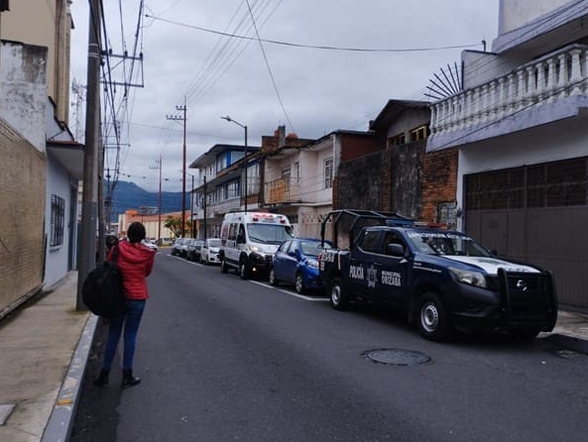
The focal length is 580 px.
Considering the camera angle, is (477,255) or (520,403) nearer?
(520,403)

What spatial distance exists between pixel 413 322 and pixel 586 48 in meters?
6.55

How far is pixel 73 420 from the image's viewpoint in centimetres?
499

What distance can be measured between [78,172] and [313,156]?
46.3 feet

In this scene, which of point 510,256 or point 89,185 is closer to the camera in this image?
point 89,185

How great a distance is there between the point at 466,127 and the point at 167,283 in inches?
403

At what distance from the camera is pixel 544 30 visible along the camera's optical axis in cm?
1404

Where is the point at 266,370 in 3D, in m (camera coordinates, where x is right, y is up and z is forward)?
(-0.34, -1.81, 6.99)

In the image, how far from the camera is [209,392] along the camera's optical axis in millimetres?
6007

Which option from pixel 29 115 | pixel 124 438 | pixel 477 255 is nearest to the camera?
pixel 124 438

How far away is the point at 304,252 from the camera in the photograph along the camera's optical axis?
632 inches

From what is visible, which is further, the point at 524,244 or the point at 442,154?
the point at 442,154

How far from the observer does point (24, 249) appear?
10942 millimetres

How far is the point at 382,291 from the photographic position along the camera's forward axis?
1045 cm

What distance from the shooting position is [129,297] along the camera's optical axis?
19.9 feet

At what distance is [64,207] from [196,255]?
17.6 metres

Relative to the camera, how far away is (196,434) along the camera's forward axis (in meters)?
4.83

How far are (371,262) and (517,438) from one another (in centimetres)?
617

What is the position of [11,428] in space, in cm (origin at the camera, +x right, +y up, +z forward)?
(-222, -163, 454)

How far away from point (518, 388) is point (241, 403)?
10.0ft

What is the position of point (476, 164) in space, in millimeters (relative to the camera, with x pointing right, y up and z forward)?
(4834, 1511, 15310)

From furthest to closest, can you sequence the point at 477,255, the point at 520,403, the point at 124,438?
the point at 477,255
the point at 520,403
the point at 124,438

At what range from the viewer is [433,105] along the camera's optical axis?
1631cm
